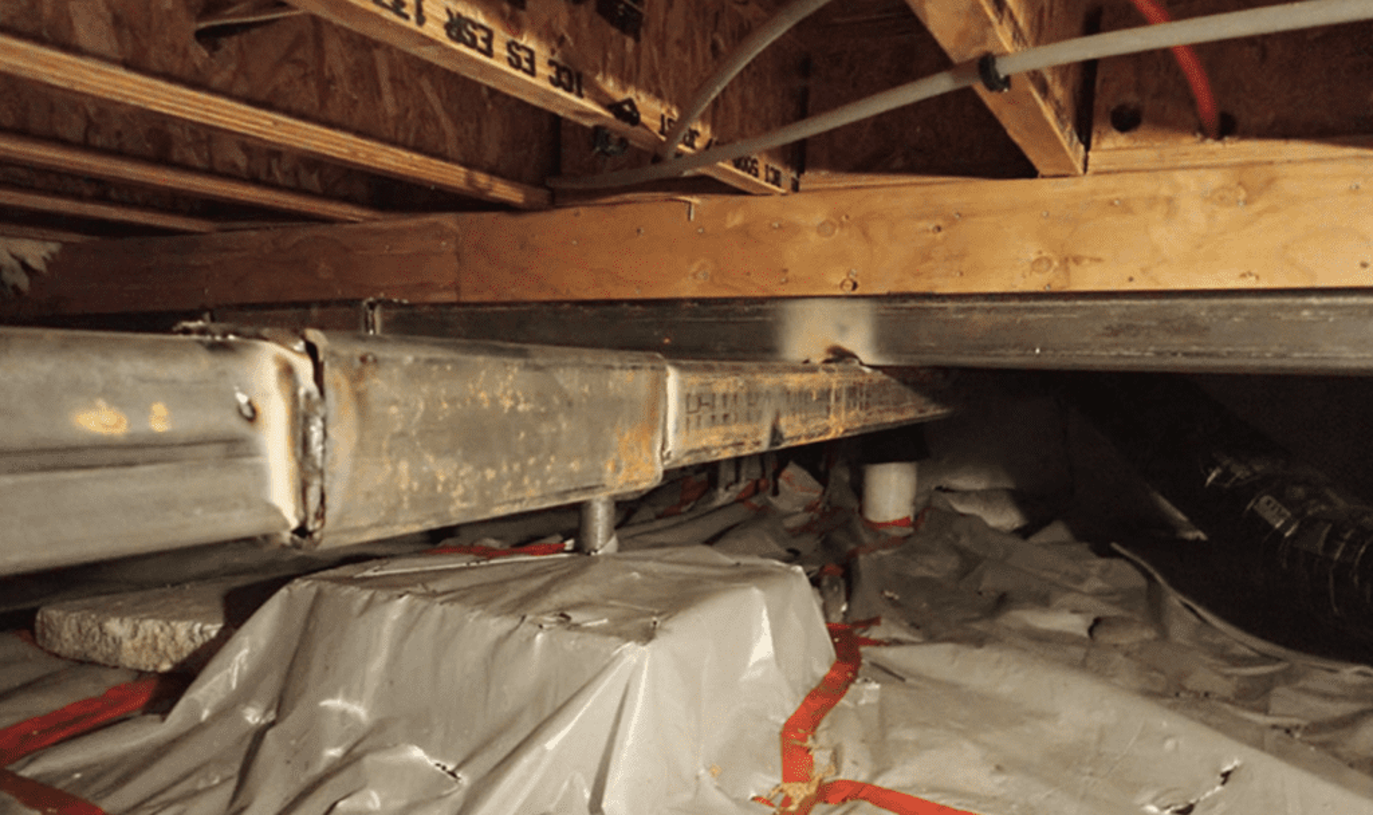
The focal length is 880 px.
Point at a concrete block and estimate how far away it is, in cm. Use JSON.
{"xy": [153, 623], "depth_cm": 110.1}
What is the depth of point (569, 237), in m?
1.466
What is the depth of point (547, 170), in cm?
146.2
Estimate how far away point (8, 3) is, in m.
0.857
